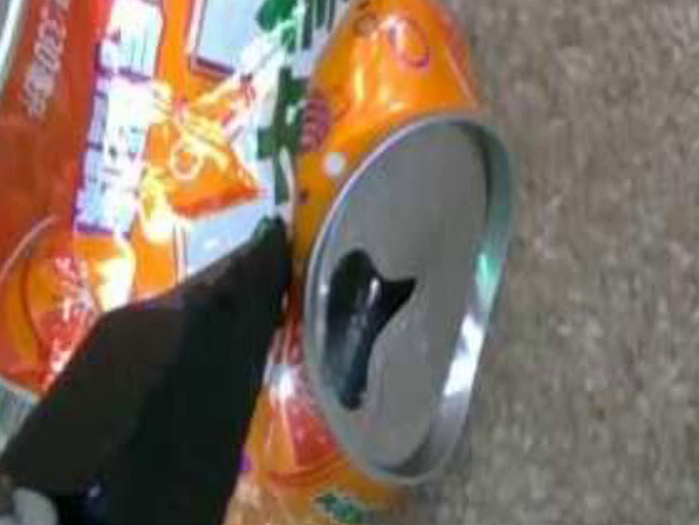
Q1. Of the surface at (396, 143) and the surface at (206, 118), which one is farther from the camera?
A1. the surface at (206, 118)

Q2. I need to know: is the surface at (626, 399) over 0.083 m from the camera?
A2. yes

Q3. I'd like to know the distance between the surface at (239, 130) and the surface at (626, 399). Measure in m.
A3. 0.09 m

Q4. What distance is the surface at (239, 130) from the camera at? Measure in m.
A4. 0.16 m

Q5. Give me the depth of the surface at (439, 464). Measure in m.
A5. 0.15 m

